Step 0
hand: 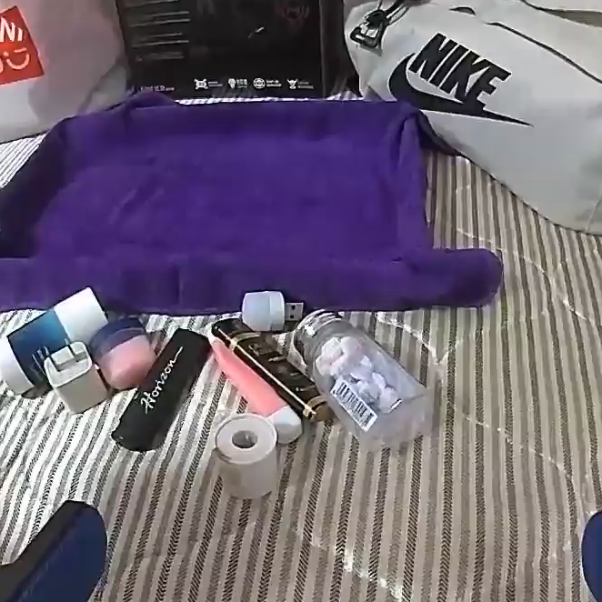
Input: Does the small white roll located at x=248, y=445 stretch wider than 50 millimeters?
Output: Nope.
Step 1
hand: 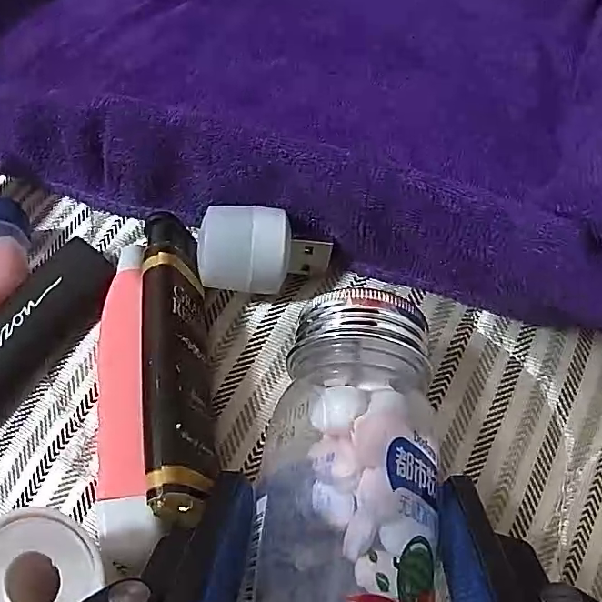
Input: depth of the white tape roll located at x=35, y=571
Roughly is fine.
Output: Approximately 88 millimeters.
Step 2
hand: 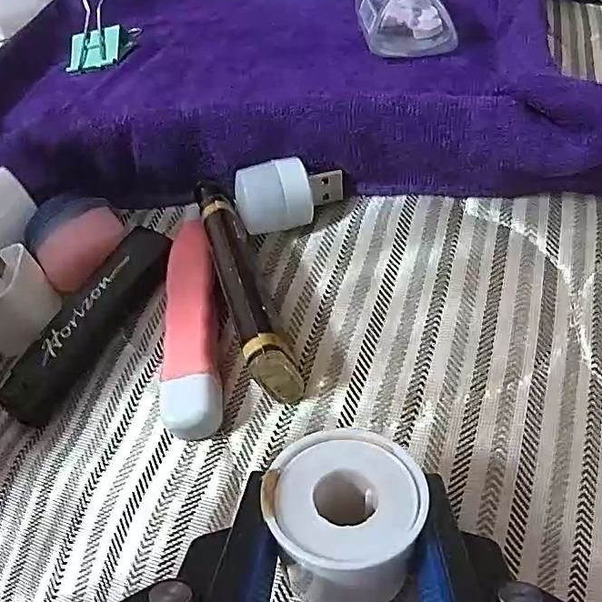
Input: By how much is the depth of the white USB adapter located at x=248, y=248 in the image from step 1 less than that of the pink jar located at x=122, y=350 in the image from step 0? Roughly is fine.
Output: 164 millimeters.
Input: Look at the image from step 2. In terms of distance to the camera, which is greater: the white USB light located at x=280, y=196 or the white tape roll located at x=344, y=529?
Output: The white USB light.
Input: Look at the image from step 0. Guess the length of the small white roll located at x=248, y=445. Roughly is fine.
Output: Approximately 41 millimeters.
